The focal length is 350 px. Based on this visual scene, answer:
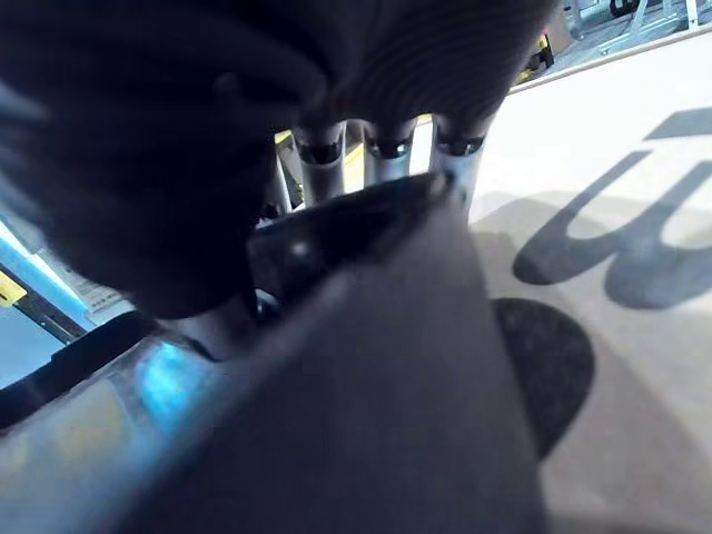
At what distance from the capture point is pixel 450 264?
0.09 m

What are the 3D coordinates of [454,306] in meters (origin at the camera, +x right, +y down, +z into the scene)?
(0.027, 0.005, 0.084)

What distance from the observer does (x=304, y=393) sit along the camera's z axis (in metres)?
0.07

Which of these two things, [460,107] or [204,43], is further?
[460,107]

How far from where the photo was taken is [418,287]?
0.08m

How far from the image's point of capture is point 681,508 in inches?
1.91

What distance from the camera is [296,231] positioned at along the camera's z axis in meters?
0.09

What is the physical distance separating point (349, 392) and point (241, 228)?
0.121 feet

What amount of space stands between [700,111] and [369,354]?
140mm

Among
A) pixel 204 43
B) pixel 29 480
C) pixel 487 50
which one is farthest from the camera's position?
pixel 29 480

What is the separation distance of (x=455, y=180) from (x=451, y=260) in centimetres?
3.2

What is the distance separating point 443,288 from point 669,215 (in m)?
0.06

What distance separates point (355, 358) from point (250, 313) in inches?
1.07

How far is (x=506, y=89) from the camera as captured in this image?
0.08 meters

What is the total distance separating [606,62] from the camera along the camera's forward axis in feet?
0.64

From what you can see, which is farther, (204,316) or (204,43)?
(204,316)

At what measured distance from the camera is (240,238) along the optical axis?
68 mm

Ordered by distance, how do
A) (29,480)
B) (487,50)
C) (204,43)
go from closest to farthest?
(204,43) < (487,50) < (29,480)

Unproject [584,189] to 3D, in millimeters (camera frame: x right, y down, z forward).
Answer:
(82, -32, 119)

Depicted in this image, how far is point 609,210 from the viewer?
104 mm

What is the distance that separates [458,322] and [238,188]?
0.06m

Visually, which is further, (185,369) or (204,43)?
(185,369)

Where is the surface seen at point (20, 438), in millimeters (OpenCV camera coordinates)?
(-91, 44, 100)
